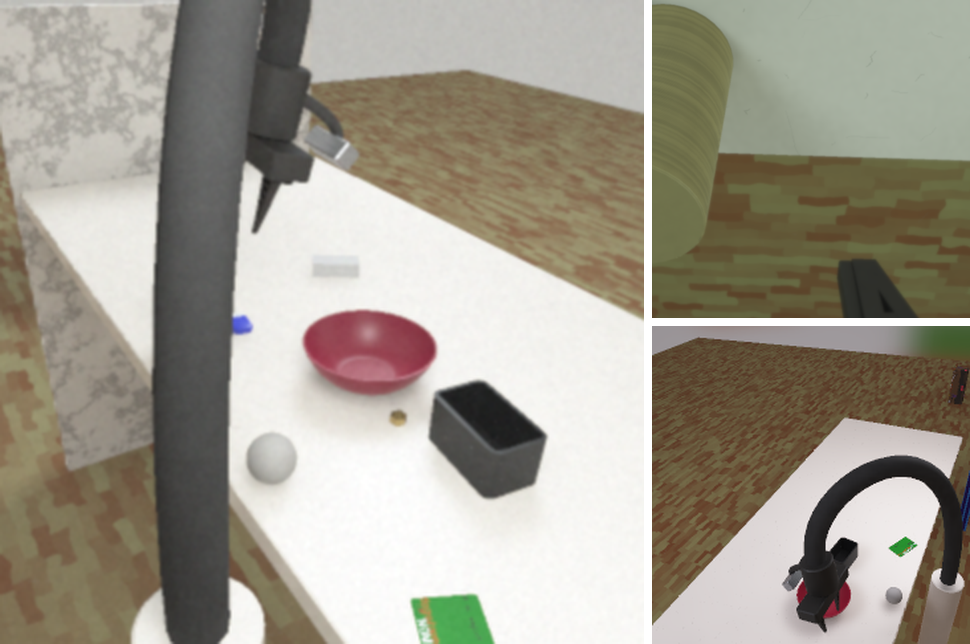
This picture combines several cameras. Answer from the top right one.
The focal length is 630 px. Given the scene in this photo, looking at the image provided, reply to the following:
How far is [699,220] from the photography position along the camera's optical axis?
0.201 meters

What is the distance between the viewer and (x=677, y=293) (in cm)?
157.3

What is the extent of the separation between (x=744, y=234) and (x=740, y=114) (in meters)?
1.140

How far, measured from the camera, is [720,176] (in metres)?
1.277

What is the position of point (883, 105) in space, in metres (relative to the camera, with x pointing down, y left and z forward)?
(-0.024, -0.032, 0.282)

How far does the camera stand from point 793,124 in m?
0.291

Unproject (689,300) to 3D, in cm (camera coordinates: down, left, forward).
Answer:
(36.1, 31.1, 159.1)

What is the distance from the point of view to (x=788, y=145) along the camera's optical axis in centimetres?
30.0

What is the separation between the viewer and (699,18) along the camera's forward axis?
9.72 inches

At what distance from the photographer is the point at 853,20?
0.252 m

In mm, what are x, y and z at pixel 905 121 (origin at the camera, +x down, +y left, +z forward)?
(-17, -43, 289)

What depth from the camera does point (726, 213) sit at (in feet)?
4.451

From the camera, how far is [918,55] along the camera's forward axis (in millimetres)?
264
